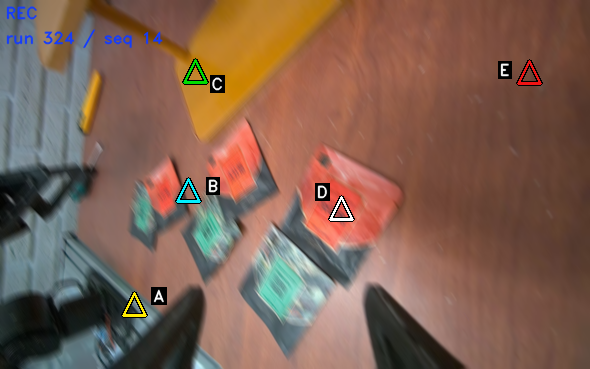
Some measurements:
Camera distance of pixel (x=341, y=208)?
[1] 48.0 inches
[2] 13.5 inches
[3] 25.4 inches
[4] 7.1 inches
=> 4
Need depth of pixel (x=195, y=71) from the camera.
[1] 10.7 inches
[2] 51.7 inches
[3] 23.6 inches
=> 1
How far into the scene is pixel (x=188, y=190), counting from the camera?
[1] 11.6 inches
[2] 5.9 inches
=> 1
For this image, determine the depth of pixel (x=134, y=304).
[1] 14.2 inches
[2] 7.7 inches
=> 1
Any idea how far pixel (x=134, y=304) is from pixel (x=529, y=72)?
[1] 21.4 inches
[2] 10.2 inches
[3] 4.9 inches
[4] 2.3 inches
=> 1
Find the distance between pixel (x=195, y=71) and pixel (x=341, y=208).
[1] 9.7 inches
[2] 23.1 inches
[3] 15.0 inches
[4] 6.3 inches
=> 1
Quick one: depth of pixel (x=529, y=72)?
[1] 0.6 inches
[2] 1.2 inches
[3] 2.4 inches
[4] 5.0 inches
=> 4
